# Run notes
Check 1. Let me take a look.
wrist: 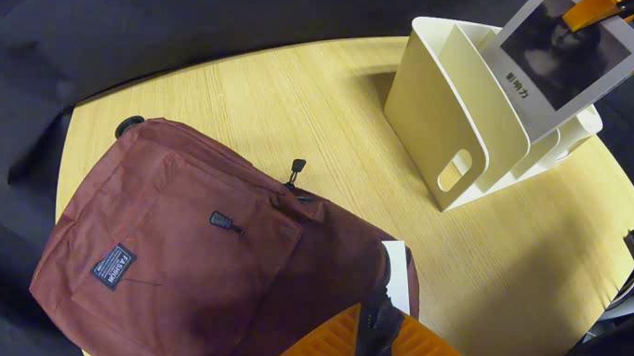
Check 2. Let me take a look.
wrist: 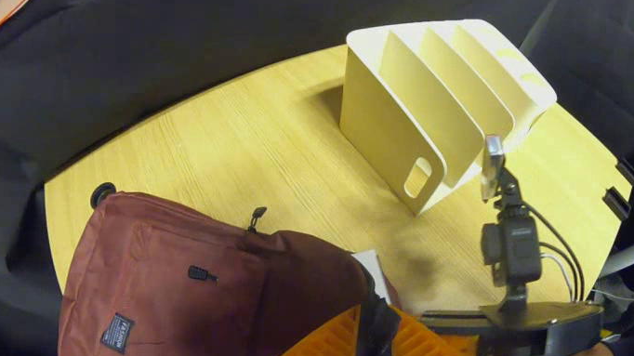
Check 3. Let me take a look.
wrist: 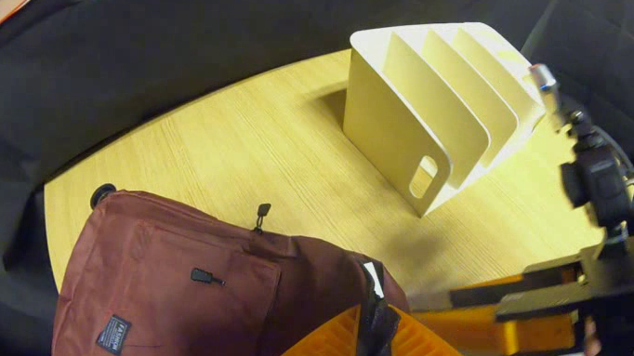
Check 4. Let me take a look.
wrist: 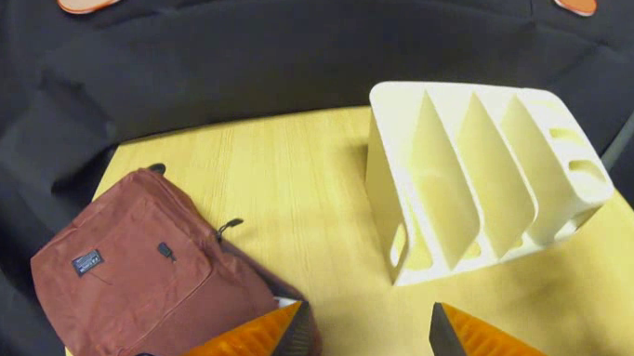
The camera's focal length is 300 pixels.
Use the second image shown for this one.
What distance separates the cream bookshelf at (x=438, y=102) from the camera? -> around 382 mm
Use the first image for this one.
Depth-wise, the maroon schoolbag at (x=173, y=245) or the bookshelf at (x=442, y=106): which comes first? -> the maroon schoolbag
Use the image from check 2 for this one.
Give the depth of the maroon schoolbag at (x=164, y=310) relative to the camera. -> around 256 mm
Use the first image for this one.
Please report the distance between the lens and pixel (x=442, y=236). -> around 375 mm
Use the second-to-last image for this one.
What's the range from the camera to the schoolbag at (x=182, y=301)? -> around 253 mm
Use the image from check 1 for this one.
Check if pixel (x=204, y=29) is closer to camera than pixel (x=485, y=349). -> nope
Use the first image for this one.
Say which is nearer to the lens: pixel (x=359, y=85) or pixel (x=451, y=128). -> pixel (x=451, y=128)
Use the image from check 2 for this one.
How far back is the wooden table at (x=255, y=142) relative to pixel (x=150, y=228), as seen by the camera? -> around 196 mm
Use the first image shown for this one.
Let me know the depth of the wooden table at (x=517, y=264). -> around 361 mm
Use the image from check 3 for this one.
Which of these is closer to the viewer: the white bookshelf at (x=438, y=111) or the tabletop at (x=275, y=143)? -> the white bookshelf
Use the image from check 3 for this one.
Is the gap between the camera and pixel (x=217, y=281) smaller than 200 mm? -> nope
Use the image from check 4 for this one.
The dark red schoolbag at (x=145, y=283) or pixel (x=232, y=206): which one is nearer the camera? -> the dark red schoolbag at (x=145, y=283)
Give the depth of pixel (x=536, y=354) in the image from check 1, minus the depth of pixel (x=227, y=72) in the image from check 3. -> -234 mm
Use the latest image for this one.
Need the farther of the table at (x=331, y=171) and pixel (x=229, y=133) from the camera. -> pixel (x=229, y=133)
